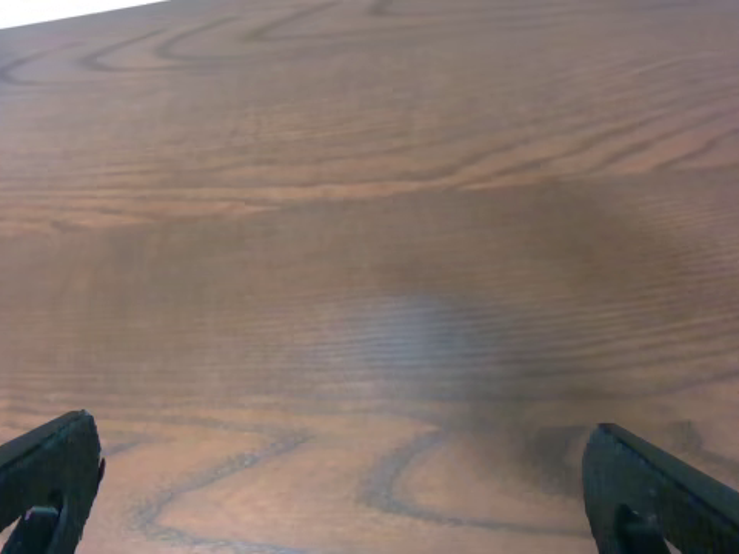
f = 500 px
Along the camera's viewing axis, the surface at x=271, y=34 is twenty inches out.
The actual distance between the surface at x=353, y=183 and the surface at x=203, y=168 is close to five inches.
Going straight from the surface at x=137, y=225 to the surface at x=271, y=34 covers ten inches.
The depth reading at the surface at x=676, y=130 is fifteen inches.
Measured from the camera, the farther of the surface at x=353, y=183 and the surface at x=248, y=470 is the surface at x=353, y=183.
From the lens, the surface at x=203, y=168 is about seventeen inches away.
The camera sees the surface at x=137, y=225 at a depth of sixteen inches.
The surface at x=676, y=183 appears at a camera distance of fourteen inches.
